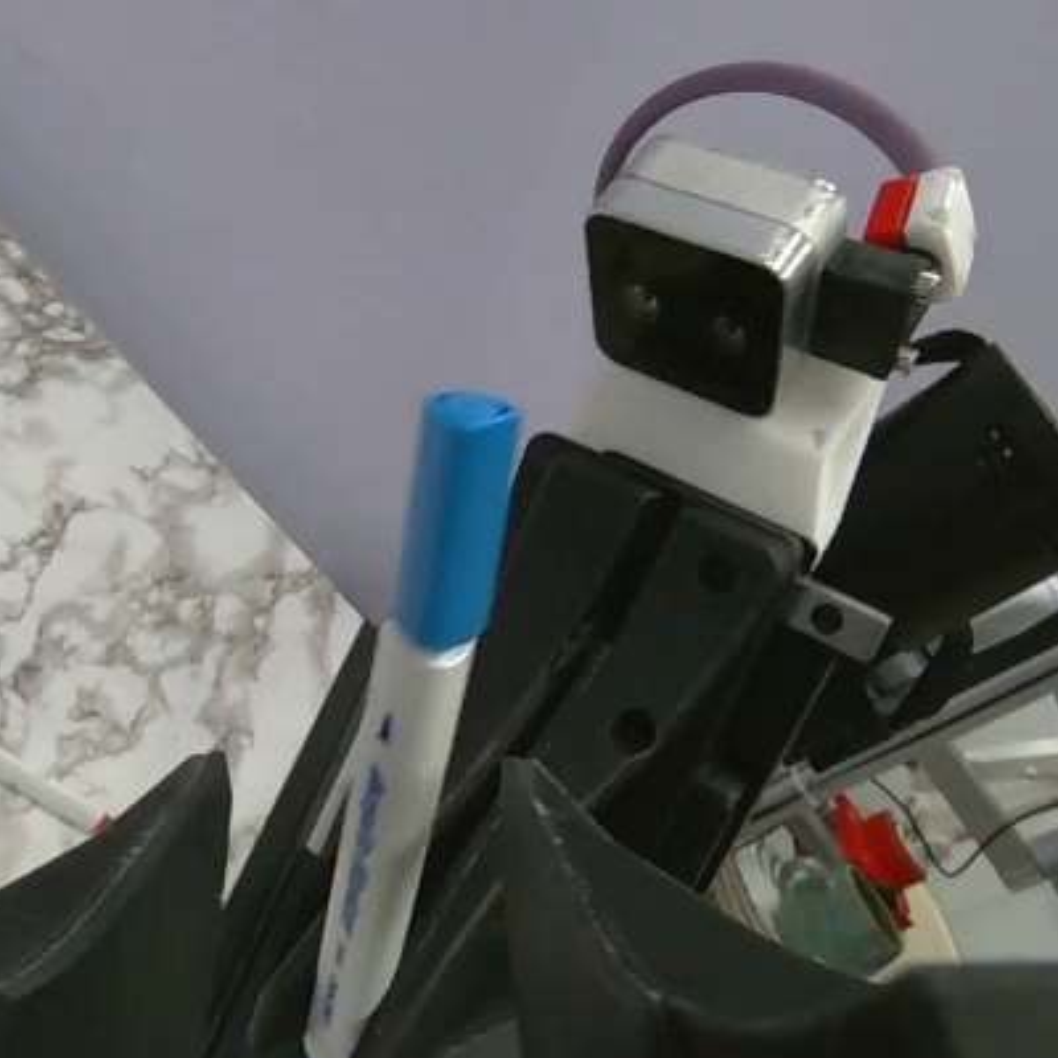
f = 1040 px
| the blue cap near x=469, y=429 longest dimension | 0.031 meters |
